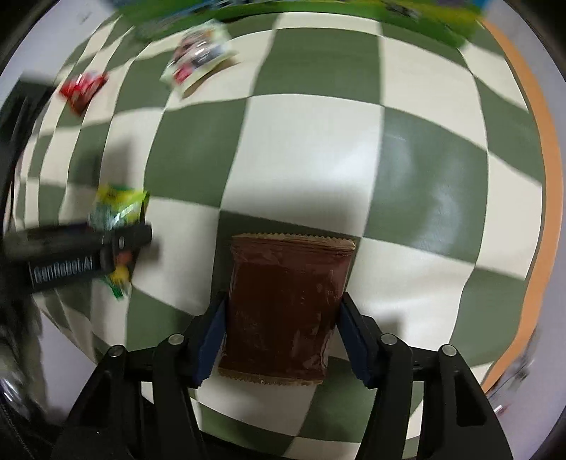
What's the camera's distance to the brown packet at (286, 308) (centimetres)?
9.4 centimetres.
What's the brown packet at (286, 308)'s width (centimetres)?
5.0 centimetres.
